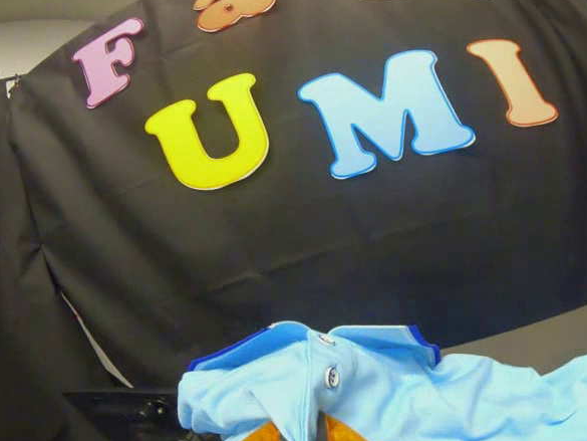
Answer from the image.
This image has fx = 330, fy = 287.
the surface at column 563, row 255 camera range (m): 0.672
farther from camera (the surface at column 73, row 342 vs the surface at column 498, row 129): surface at column 73, row 342
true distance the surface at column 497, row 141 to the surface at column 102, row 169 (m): 1.049
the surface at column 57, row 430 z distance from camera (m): 0.583
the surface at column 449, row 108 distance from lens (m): 0.687
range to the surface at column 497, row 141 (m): 0.668
